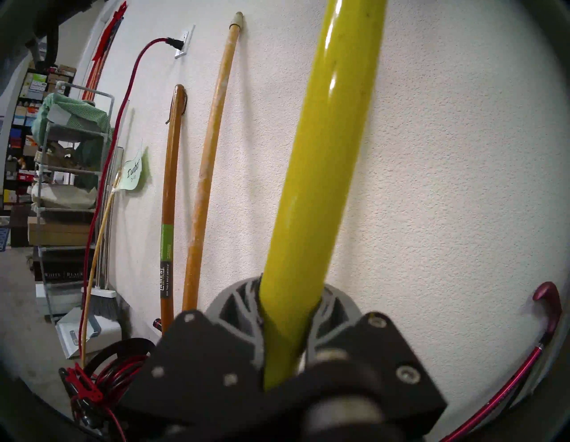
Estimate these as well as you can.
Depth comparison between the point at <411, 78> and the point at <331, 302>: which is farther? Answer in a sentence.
The point at <411, 78>, it's more distant.
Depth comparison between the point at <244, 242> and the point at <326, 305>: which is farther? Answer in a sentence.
The more distant is the point at <244, 242>.
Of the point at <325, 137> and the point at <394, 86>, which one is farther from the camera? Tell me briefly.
Probably the point at <394, 86>.
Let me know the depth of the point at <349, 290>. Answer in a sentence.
The camera is 36.3cm from the point at <349, 290>.
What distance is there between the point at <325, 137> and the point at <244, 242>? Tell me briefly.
Roughly 41.4cm in a straight line.
